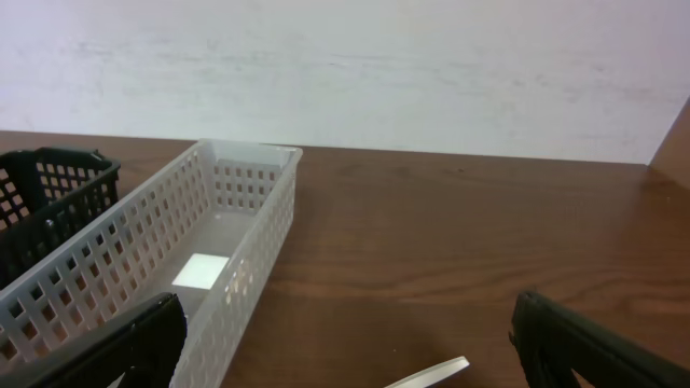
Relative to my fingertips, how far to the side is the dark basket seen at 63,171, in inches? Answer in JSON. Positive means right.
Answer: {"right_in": -12.0}
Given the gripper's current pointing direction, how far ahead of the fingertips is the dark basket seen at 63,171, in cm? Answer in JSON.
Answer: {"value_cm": 27.7}
